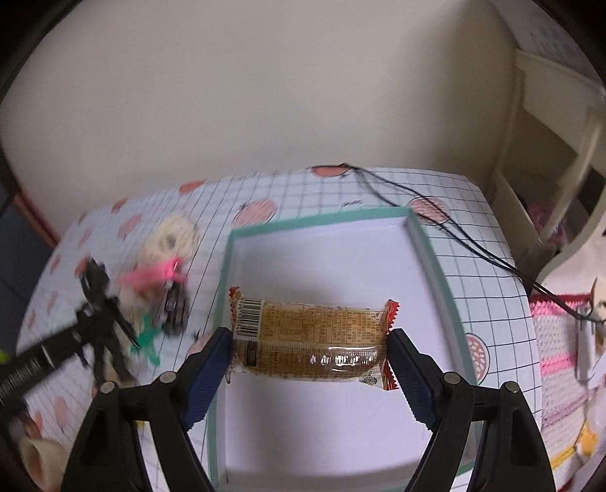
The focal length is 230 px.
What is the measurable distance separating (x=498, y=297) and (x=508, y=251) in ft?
0.275

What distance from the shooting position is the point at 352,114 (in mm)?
341

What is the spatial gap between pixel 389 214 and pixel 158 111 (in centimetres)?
51.0

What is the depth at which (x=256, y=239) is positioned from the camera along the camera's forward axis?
0.943 feet

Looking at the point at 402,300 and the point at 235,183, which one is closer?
the point at 402,300

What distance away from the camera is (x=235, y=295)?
0.121m

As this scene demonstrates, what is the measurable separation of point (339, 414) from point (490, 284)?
223mm

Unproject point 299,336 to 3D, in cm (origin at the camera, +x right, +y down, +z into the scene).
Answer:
(-0.4, 3.4, 11.0)

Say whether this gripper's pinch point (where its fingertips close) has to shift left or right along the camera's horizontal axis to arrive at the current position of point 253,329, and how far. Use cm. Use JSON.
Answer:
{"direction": "left", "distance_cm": 2.8}

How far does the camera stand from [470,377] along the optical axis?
0.487 feet

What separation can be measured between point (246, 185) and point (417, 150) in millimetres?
329

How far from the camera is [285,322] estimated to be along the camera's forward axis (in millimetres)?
114

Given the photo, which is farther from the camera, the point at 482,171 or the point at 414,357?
the point at 482,171

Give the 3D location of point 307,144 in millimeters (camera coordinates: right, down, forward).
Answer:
(1, -235, 405)

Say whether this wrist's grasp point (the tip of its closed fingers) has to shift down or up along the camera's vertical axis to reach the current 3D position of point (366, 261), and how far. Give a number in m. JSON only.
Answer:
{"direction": "up", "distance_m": 0.042}

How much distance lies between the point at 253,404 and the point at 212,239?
234mm

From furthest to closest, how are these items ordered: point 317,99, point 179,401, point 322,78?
1. point 317,99
2. point 322,78
3. point 179,401

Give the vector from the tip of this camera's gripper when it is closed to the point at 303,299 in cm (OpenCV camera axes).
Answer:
(-0.5, -0.2, 11.2)

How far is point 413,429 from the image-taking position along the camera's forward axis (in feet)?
0.497

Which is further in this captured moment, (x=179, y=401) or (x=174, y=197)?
(x=174, y=197)

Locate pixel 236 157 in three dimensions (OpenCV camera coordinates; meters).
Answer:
(-0.151, -0.232, 0.439)

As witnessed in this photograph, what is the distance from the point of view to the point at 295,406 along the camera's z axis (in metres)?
0.181

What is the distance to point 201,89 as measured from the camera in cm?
31.1

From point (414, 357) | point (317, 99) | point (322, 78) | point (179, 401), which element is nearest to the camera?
point (179, 401)

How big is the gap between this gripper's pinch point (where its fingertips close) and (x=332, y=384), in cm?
9.3

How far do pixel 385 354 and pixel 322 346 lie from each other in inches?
1.33

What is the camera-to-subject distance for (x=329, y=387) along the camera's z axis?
0.615ft
